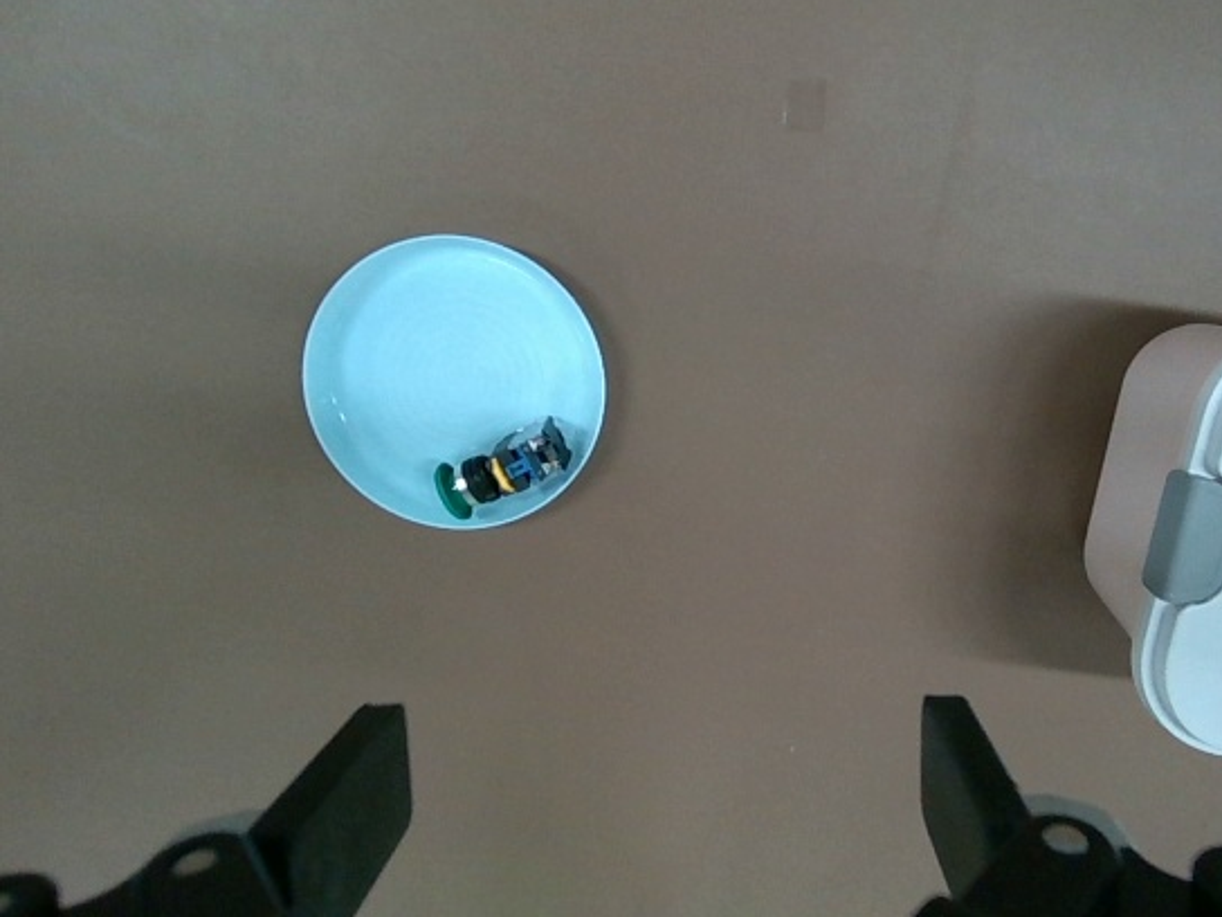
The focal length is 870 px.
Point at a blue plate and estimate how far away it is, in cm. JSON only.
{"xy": [445, 342], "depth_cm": 54.6}
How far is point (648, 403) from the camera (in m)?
0.557
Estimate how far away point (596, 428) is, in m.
0.546
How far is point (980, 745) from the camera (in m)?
0.131
